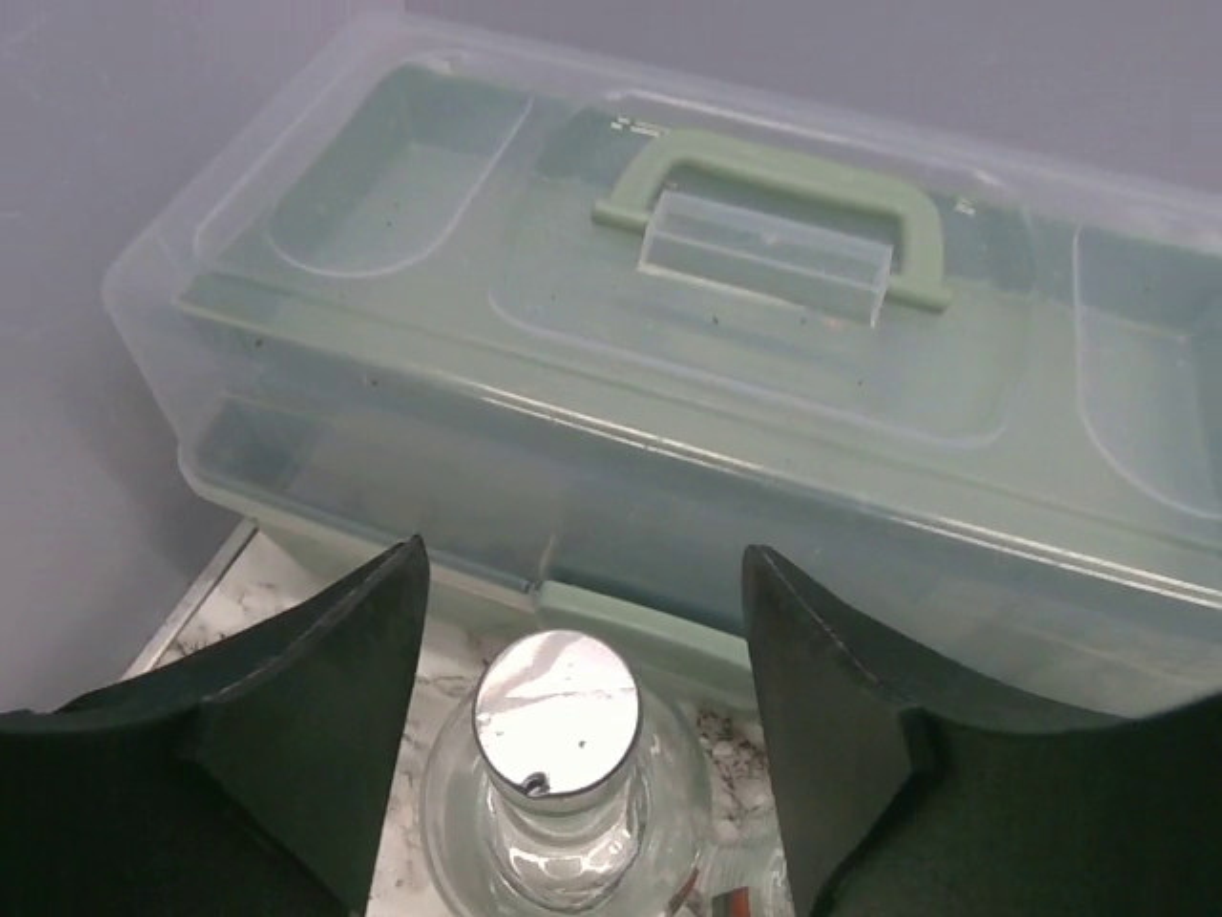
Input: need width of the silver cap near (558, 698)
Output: roughly 3.2 cm
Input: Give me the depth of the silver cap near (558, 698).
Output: Depth: 14.4 cm.
